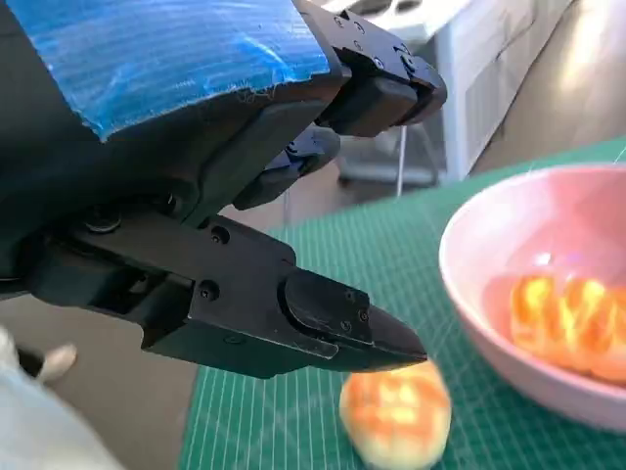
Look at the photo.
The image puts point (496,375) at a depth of 286 mm.
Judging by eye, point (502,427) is 257 mm from the camera.
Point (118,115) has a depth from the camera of 53 mm.
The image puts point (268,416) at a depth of 312 mm.
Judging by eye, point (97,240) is 61 mm from the camera.
